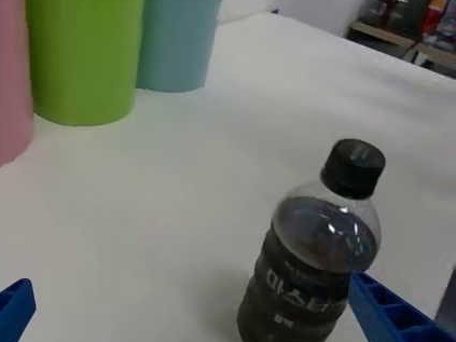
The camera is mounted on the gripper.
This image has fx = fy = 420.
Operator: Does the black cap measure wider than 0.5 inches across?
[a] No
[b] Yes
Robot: [b]
